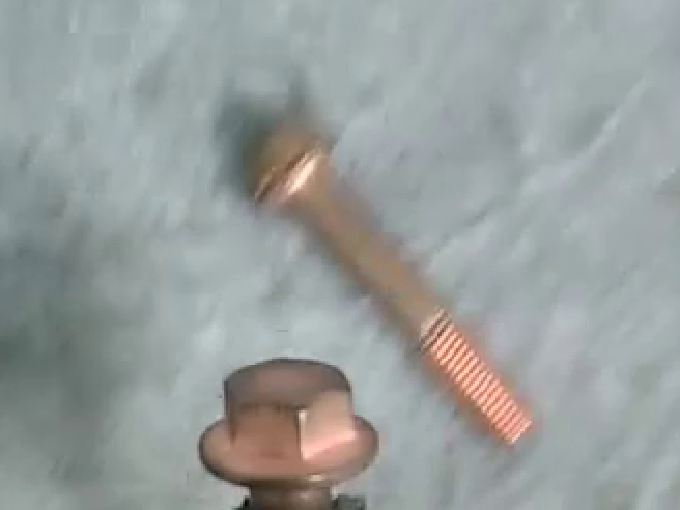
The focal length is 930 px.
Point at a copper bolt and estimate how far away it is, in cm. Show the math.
Location: (295, 181)
Endpoints: (261, 142), (519, 400)
Size in pixels = √((519 - 261)² + (400 - 142)²) = 365 px
Real size ≈ 7.0 cm
Distance = focal length × real size / size in pixels = 930 × 7.0 / 365 = 17.8 cm
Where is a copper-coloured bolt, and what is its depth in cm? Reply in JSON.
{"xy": [291, 438], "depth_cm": 10.6}
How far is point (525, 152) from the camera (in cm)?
18.9
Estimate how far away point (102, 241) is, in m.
0.186
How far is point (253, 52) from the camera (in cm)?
18.8
